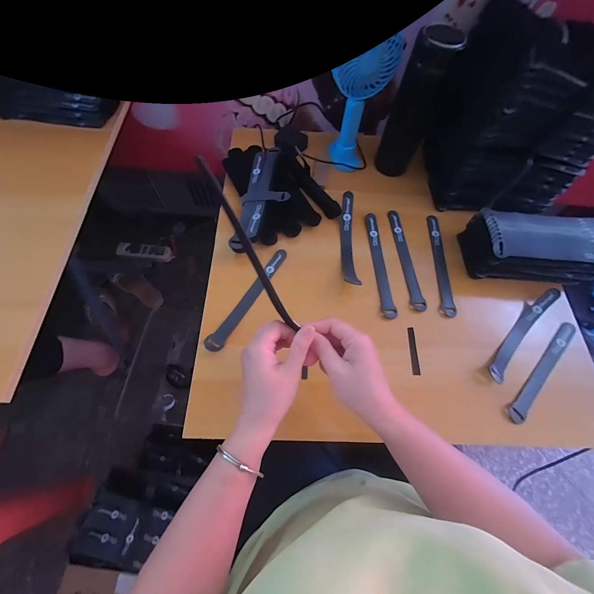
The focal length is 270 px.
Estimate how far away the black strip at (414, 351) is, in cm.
40.2
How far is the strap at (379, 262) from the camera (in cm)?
46.3
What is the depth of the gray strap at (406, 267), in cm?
47.1
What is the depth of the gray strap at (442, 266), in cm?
47.2
